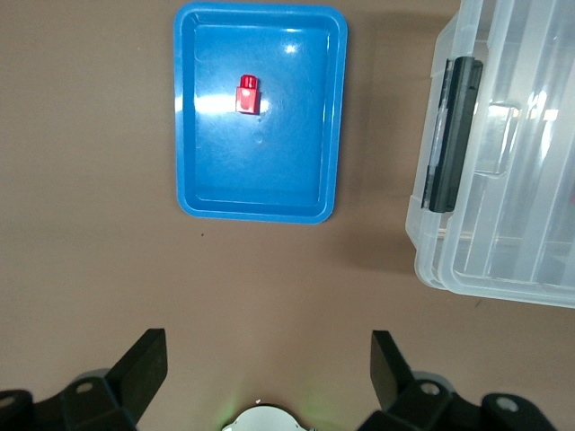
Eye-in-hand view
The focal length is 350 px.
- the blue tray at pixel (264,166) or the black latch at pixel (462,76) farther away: the blue tray
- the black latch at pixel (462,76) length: 17.6 centimetres
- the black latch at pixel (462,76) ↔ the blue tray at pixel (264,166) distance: 32.1 centimetres
